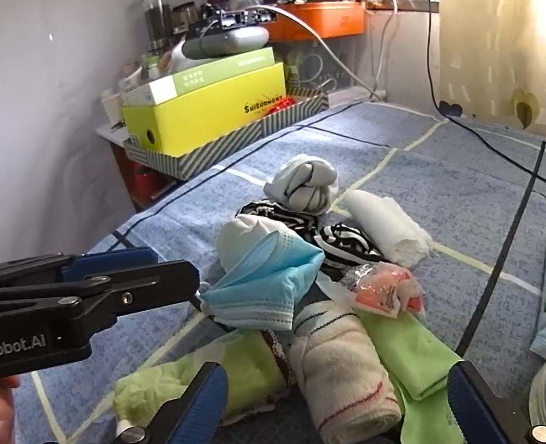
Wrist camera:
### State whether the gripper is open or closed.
The gripper is open.

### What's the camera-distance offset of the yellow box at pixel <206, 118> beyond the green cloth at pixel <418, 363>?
Just about 14.2 inches.

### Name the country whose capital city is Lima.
Lima is the capital of Peru.

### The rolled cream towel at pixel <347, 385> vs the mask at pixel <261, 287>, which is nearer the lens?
The rolled cream towel, I think.

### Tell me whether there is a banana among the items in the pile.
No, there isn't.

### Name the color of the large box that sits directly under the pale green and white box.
Yellow.

